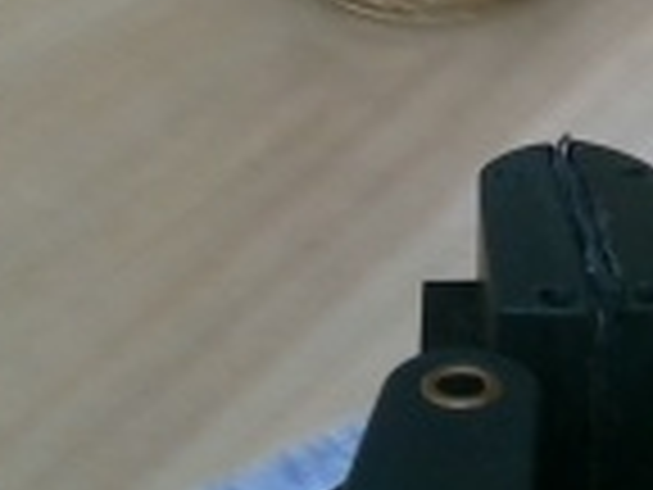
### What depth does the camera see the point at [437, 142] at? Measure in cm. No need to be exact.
Approximately 18 centimetres.

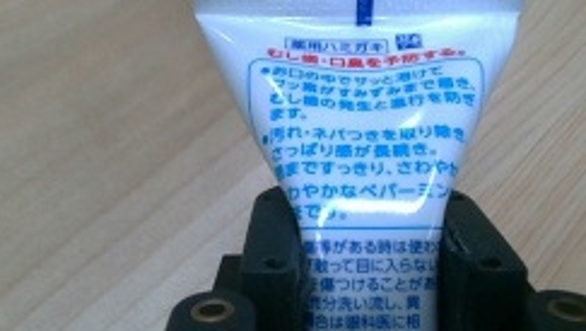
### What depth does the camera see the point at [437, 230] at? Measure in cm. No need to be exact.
Approximately 9 centimetres.

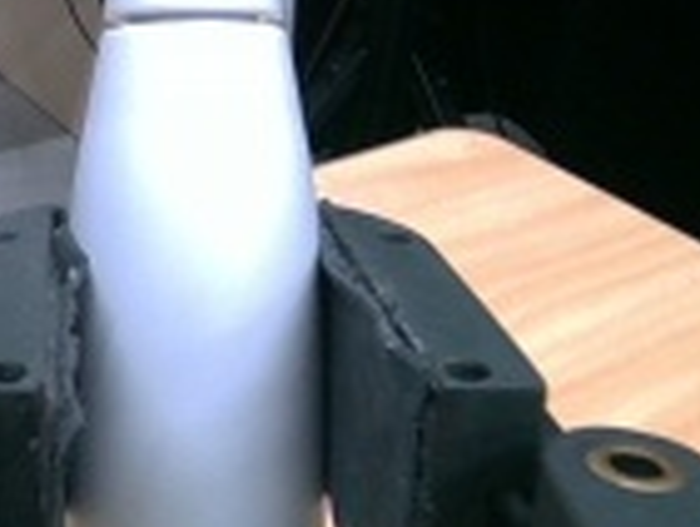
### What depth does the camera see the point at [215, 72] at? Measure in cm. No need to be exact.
Approximately 9 centimetres.

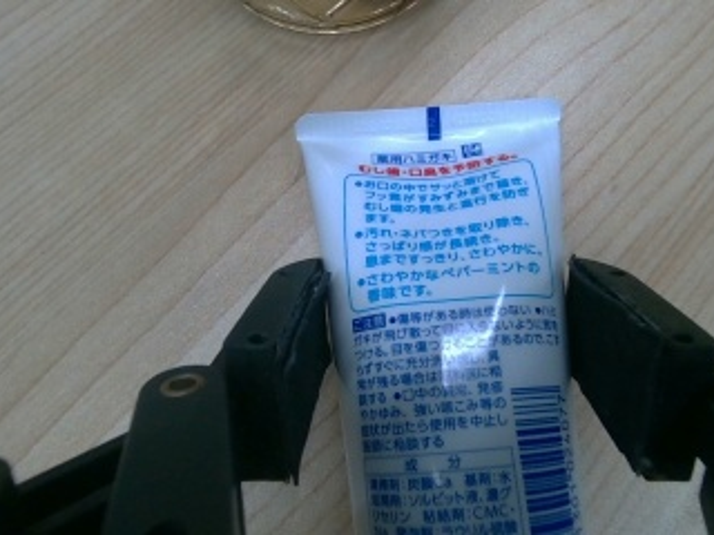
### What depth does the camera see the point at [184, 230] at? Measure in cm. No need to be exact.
Approximately 12 centimetres.

